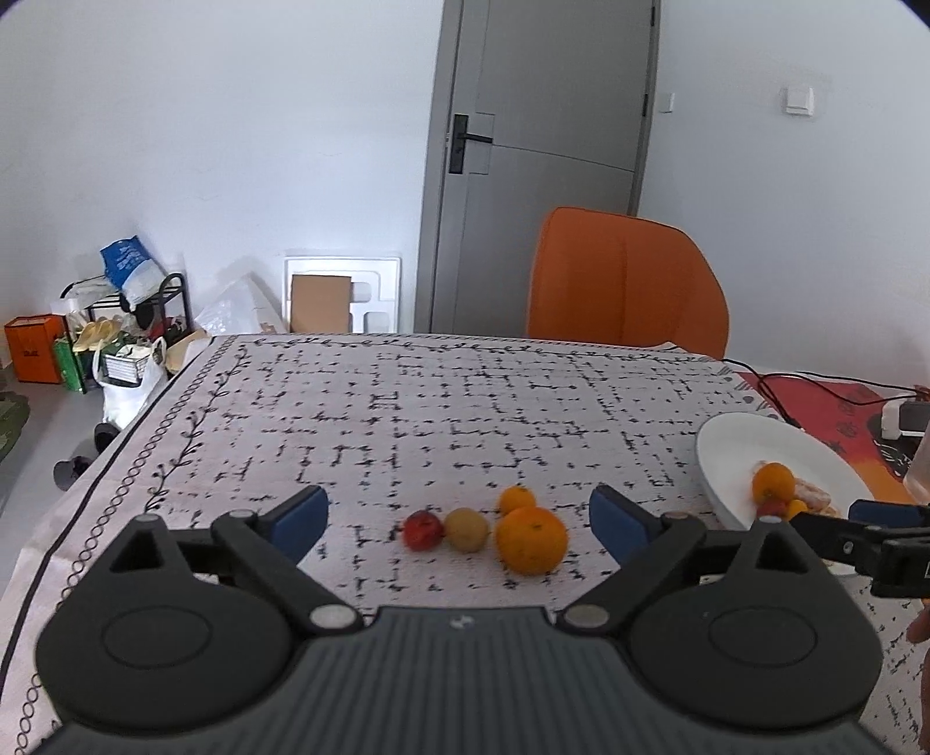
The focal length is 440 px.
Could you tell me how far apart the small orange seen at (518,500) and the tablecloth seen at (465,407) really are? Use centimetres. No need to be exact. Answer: 13 cm
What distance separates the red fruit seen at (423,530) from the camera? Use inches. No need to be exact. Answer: 9 in
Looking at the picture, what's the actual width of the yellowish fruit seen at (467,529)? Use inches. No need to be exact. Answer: 1 in
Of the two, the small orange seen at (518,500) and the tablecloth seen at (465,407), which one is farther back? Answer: the tablecloth
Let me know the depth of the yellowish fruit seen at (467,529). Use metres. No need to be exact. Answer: 0.24 m
